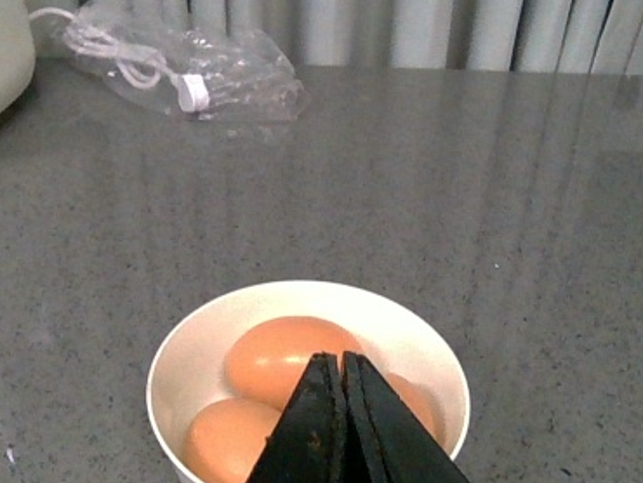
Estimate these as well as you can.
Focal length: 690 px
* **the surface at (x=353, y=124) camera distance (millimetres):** 584
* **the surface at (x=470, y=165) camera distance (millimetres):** 529
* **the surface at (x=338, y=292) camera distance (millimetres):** 306
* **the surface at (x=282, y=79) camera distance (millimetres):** 587
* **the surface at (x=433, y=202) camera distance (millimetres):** 479
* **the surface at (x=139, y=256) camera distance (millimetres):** 403
